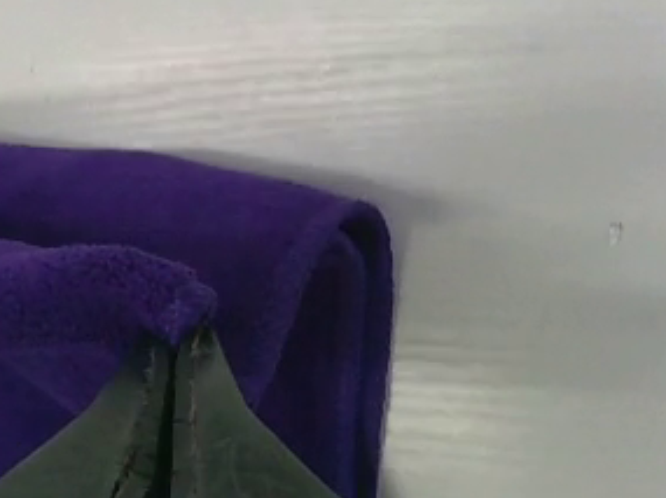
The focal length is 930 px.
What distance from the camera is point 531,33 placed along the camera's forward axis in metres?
0.210

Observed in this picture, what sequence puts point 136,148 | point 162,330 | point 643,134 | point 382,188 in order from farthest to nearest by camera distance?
1. point 136,148
2. point 382,188
3. point 643,134
4. point 162,330

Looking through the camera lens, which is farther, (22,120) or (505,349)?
(22,120)

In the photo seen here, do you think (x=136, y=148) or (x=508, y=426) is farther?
(x=136, y=148)

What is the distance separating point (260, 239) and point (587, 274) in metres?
0.073

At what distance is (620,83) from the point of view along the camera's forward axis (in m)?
0.205

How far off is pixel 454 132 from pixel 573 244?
0.120 ft

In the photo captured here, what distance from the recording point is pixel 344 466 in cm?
22.7

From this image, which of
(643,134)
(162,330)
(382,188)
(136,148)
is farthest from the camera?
(136,148)

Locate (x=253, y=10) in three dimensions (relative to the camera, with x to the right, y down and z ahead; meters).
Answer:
(-0.020, -0.061, 0.233)

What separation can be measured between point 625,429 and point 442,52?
0.094 meters

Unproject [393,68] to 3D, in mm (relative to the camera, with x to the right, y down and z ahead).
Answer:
(14, -43, 222)

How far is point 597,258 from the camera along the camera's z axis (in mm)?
212

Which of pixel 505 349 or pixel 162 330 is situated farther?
pixel 505 349

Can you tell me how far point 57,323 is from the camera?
0.172 meters

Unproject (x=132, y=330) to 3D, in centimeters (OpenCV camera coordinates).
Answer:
(-3.5, 1.4, 15.9)

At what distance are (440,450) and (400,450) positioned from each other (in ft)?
0.033

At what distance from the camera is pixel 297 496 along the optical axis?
0.081 metres

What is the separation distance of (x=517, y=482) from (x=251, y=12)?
131 mm

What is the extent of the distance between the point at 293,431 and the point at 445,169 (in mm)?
73

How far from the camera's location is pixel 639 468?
0.214 m

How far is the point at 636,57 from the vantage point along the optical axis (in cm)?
20.3

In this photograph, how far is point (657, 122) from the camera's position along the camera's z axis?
0.669 feet
